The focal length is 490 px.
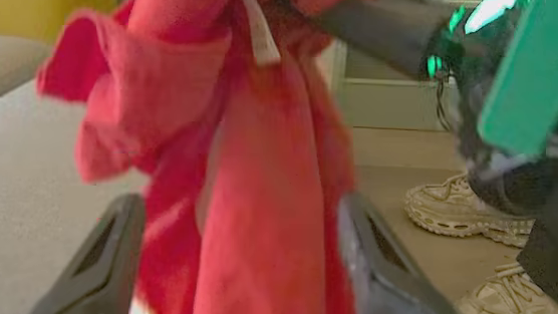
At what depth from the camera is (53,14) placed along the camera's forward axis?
1177 mm

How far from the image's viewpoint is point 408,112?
4.856 feet

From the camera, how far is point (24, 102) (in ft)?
2.273

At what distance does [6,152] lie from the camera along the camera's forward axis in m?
0.535

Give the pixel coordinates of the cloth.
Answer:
[237,201]

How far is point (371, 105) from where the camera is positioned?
1480mm

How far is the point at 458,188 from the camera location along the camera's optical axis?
1031 mm

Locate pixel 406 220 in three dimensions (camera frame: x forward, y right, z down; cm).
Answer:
(108.1, 27.4, 13.6)

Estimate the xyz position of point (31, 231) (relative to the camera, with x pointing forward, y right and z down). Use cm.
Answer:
(41.3, -21.5, 6.4)

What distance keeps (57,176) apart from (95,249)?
0.442m

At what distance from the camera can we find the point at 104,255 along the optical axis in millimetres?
87

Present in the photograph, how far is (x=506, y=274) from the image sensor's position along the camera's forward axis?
77.6 centimetres
